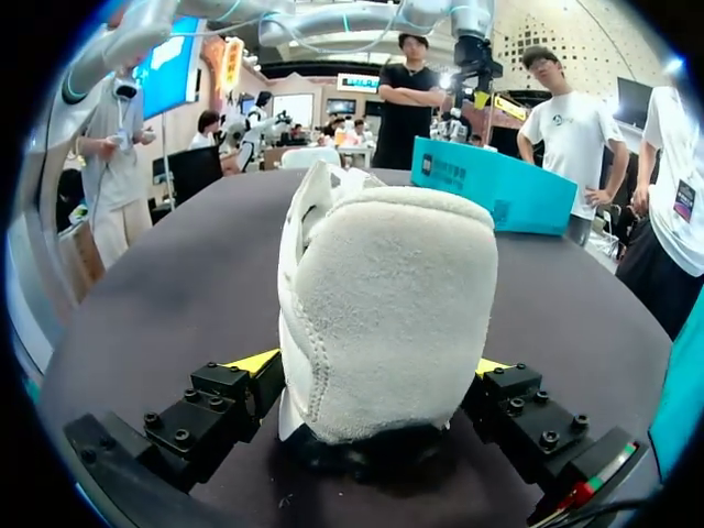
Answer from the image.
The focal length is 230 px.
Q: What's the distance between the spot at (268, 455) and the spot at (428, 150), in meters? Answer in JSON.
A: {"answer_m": 0.625}
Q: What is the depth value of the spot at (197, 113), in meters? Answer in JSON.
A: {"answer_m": 2.415}
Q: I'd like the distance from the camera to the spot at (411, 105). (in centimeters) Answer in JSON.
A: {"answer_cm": 120.5}
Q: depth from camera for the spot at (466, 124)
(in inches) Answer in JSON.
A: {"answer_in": 152.4}
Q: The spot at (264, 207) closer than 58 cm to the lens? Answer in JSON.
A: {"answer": true}
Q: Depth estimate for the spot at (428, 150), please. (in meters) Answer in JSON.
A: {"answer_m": 0.516}
